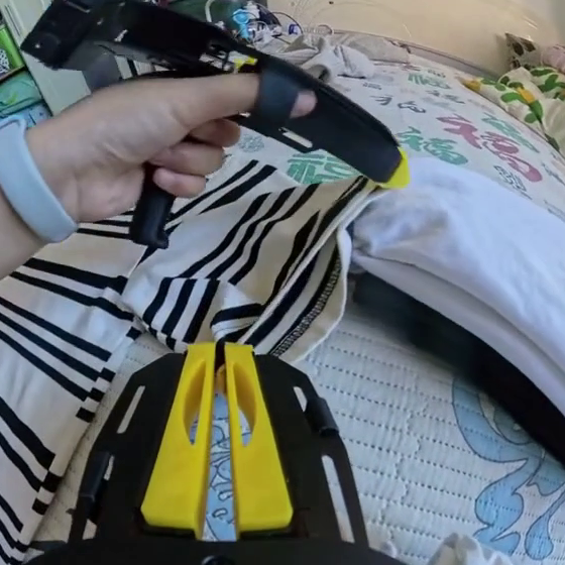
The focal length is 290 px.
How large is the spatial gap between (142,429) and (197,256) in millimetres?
224

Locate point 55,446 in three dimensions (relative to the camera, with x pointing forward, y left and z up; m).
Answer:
(0.151, 0.178, -0.124)

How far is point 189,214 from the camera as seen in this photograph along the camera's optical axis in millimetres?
316

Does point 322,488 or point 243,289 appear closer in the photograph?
point 322,488

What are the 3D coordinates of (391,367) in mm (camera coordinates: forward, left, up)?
(208, -86, -61)

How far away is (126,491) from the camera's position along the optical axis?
0.154 feet

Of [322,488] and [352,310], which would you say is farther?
[352,310]

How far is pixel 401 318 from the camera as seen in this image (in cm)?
22.5

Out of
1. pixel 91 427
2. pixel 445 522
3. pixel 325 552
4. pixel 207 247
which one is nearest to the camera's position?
pixel 325 552

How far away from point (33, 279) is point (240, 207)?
0.898 feet

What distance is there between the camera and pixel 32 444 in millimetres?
148

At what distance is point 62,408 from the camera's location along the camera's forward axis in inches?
6.81

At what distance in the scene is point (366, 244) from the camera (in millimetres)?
210

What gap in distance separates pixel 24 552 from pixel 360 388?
1.008ft

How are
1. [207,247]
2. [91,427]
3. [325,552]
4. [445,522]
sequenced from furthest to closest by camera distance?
[207,247], [91,427], [445,522], [325,552]

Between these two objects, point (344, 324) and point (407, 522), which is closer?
point (407, 522)

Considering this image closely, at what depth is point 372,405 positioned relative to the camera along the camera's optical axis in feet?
0.621

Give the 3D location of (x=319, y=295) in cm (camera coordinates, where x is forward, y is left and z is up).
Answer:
(21.2, -2.7, -0.9)

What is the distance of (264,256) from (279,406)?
181mm

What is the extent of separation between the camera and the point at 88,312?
0.238 m

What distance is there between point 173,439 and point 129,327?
19.7cm

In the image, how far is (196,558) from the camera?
3.3 cm
